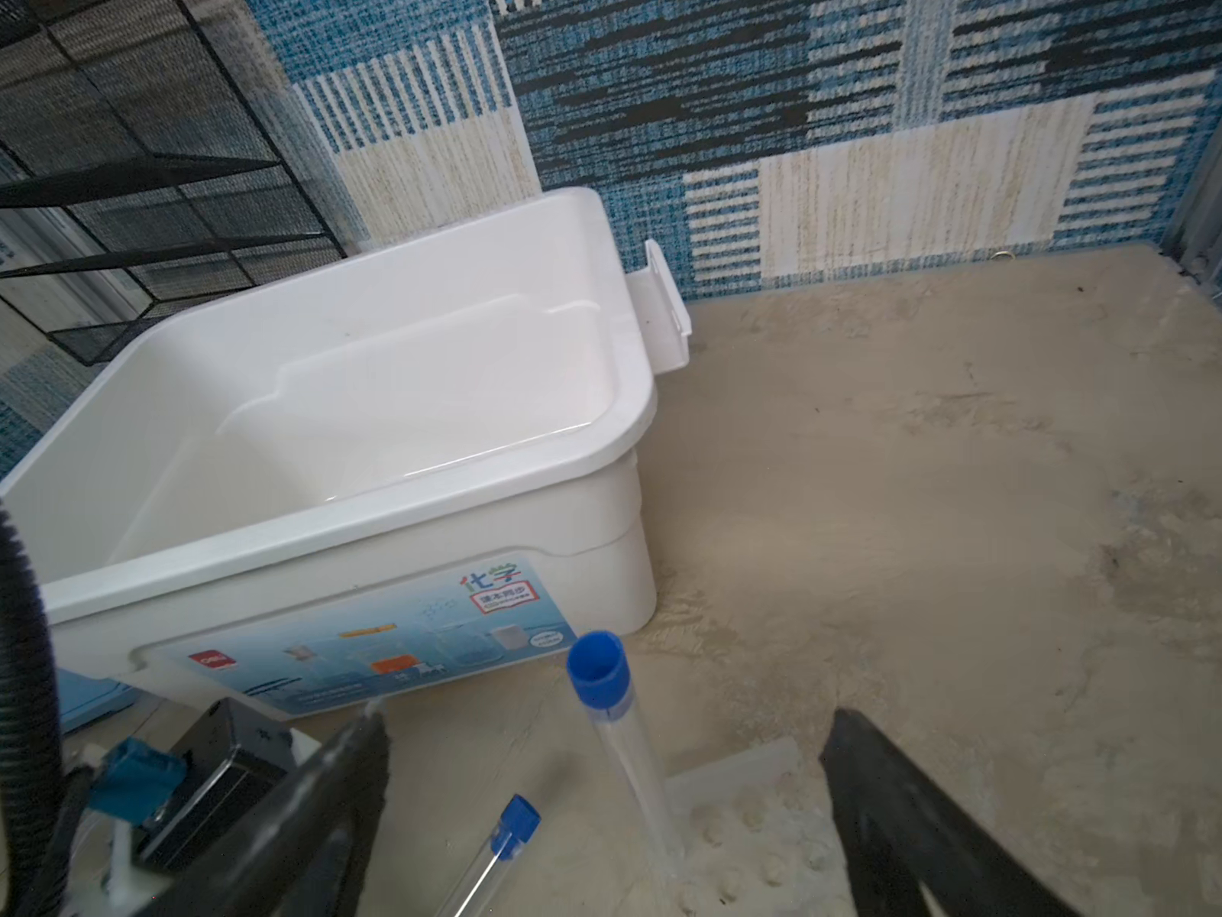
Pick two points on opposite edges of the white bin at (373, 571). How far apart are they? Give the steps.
Actual size ≈ 26.5 cm
Edges: (301, 275), (433, 683)
Size in pixels = sqrt((433 - 301)^2 + (683 - 275)^2) = 429 px
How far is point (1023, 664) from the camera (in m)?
0.254
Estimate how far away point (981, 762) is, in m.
0.233
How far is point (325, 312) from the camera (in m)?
0.361
